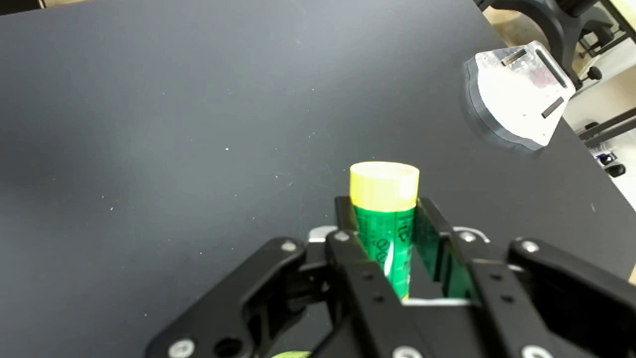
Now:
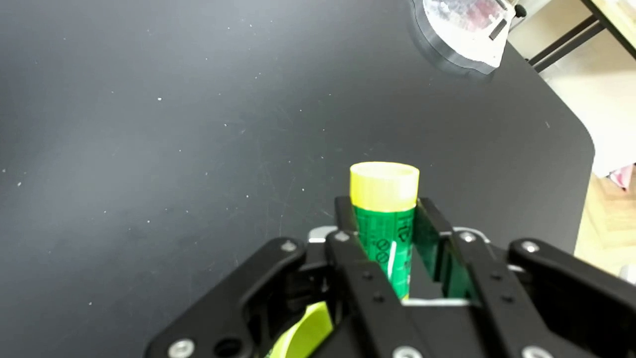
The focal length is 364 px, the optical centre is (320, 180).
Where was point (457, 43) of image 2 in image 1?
[505, 119]
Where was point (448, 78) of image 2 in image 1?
[492, 151]
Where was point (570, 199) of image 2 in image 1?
hidden
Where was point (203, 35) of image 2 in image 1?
[271, 95]
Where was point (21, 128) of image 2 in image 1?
[120, 163]
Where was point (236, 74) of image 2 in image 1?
[293, 132]
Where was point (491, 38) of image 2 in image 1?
[543, 115]
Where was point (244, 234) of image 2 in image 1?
hidden
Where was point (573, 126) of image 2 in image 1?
[623, 212]
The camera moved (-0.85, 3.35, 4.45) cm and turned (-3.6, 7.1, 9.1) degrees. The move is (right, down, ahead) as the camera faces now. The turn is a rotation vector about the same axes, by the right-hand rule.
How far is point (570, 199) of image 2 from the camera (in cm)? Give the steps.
Same point in image 1: hidden, so can't triangulate
Depth ≈ 57.6 cm
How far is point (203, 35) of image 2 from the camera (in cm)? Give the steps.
Same point in image 1: (271, 95)
Lens distortion: small
Without the rotation = (271, 95) rotated by (3.6, -7.1, -9.1) degrees = (208, 81)
Shift in y = 81 - 35 = 46 px
Pixels from centre = 81 - 180 = -99 px
Depth = (focal length * move down - pixels from centre * move ahead) / shift = (364 * 3.35 - (-99) * 4.45) / 46 = (1219.4 - (-440.55)) / 46 = 1659.95 / 46 = 36.1 cm
